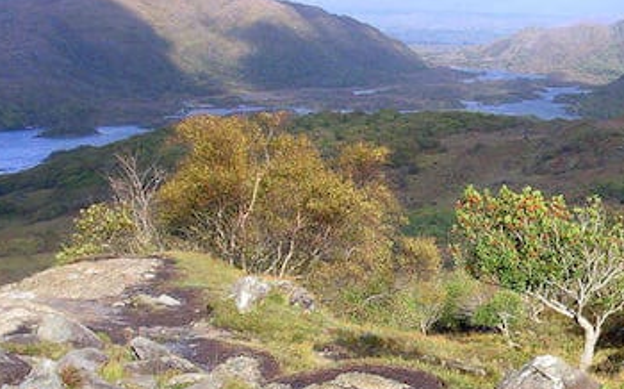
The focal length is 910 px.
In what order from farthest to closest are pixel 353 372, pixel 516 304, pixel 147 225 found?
pixel 147 225 → pixel 516 304 → pixel 353 372

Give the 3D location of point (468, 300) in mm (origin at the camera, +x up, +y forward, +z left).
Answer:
(-3378, 28430, -4960)

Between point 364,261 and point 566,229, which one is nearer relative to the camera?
point 566,229

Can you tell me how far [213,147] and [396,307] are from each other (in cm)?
947

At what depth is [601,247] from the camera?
20309 millimetres

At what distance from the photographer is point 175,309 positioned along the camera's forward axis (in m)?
26.4

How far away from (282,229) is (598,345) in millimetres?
13072

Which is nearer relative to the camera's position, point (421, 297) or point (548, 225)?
point (548, 225)

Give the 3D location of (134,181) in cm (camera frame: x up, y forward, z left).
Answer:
(51, 3760, 716)

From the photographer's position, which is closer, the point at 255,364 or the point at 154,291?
the point at 255,364

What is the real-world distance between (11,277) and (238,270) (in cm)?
3350

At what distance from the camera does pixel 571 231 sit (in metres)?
20.1

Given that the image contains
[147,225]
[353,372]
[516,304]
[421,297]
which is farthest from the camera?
[147,225]

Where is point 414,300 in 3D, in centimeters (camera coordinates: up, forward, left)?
(-366, 3094, -354)

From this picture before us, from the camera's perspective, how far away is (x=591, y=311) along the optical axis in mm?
27743

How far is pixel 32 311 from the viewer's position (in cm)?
2293

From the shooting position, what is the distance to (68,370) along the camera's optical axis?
1779 cm

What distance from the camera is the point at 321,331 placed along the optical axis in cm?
2395

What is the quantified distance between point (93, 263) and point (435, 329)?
39.9ft

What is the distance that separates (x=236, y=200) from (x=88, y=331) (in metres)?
15.0

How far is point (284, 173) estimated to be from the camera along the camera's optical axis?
34.2 meters

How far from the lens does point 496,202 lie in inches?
859

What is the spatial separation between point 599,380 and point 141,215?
24766 millimetres
